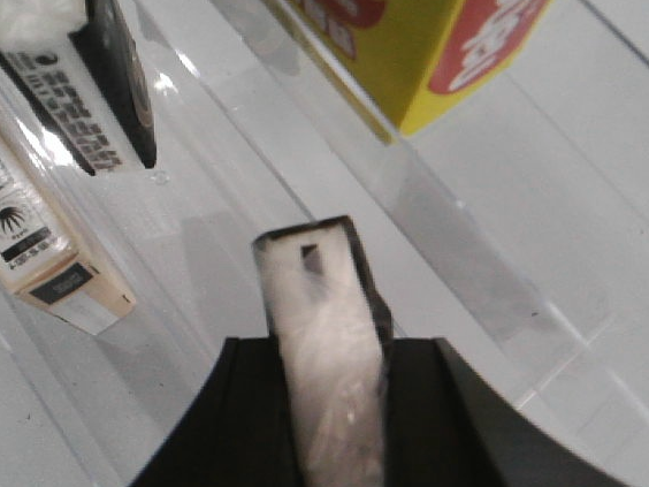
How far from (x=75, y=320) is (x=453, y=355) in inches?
6.45

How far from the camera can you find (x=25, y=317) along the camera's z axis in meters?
0.25

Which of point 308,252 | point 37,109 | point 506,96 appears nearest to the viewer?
point 308,252

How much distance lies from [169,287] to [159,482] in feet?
0.63

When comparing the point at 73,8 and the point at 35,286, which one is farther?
the point at 35,286

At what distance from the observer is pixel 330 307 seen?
10.9 centimetres

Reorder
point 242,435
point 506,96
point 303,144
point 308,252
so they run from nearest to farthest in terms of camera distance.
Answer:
point 242,435, point 308,252, point 303,144, point 506,96

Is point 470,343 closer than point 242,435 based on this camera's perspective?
No

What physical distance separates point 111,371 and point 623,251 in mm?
256

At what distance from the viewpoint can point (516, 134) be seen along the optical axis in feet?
1.01

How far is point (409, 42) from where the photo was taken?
102mm

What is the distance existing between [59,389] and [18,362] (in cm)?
2.1

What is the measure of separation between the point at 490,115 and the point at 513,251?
3.06 inches

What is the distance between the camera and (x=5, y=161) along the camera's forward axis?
0.593ft

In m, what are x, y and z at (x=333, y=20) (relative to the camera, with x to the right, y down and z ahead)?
(0.002, -0.046, 0.117)

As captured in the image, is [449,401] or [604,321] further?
[604,321]

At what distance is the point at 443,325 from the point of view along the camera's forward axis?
27.2 cm

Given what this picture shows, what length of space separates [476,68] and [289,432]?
81mm

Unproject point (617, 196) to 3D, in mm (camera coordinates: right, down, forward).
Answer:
(157, -25, 305)

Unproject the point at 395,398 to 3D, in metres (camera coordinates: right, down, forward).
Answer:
(0.012, 0.026, 0.095)

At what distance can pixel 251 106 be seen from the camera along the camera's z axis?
0.29 m

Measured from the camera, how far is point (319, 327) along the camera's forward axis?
0.350 ft

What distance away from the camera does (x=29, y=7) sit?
131 mm
